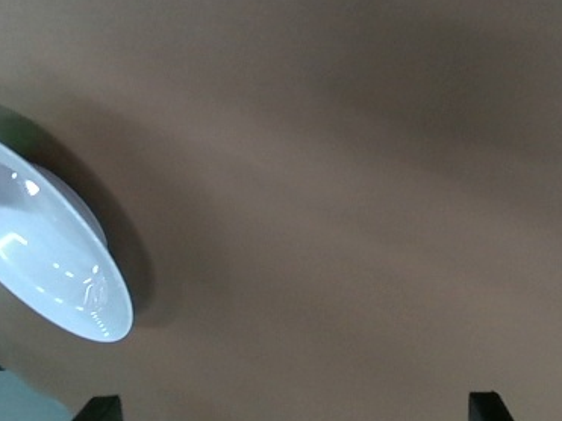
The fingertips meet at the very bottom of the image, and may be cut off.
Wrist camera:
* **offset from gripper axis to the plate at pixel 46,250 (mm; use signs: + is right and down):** [-239, 34]
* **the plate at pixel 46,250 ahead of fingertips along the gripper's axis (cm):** 35
